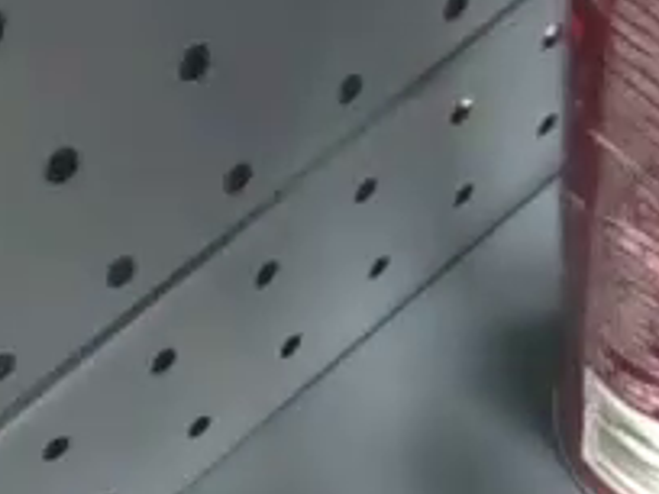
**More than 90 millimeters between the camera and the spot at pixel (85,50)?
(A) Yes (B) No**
A

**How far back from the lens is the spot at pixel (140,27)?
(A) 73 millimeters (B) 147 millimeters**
B

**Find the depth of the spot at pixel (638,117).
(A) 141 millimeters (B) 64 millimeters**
A

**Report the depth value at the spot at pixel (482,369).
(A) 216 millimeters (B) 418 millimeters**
A

